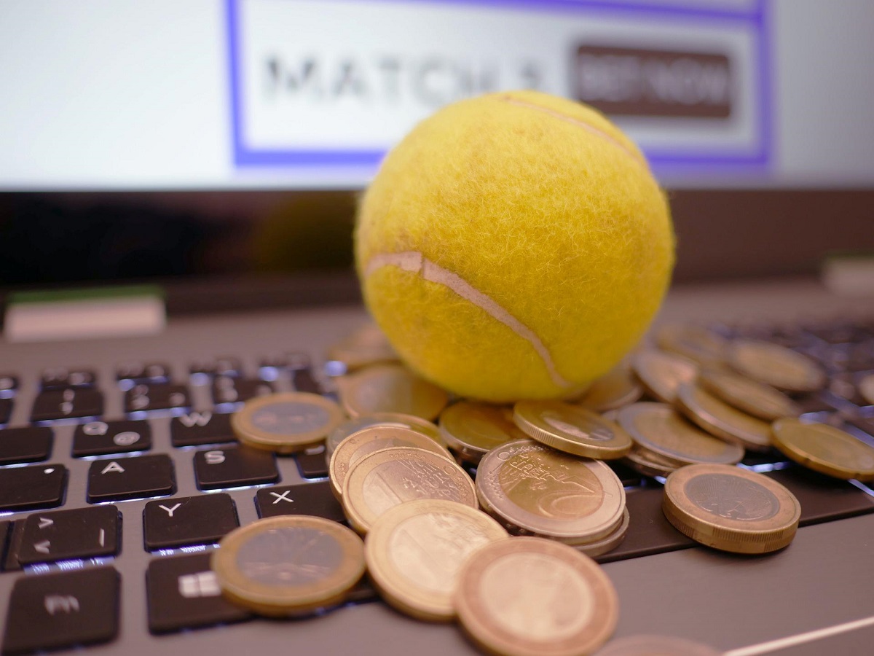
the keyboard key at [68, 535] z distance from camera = 143 mm.
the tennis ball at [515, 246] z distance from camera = 170 mm.
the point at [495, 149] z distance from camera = 173 mm.
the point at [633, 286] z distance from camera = 180 mm.
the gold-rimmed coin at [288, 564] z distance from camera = 139 mm.
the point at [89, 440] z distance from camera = 175 mm.
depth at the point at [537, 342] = 178 mm.
